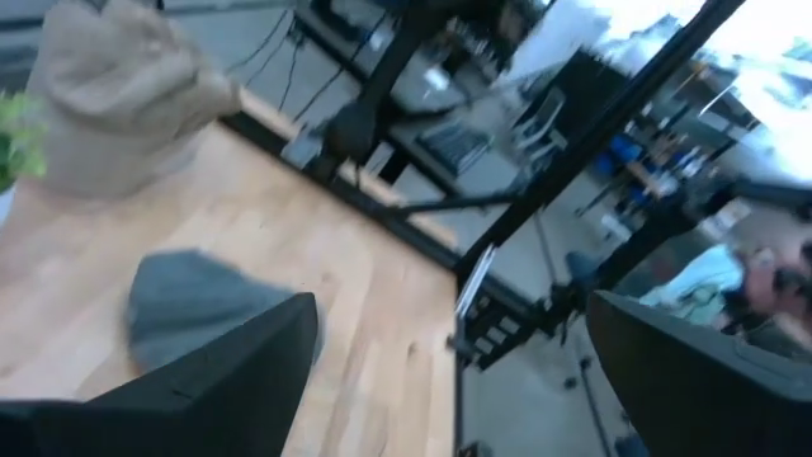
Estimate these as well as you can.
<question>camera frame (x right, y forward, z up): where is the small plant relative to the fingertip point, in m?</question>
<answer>(-0.334, 0.230, 0.106)</answer>
